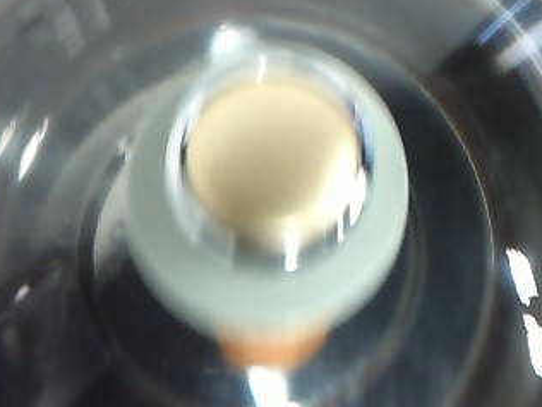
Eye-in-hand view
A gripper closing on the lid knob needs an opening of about 3.9 centimeters.
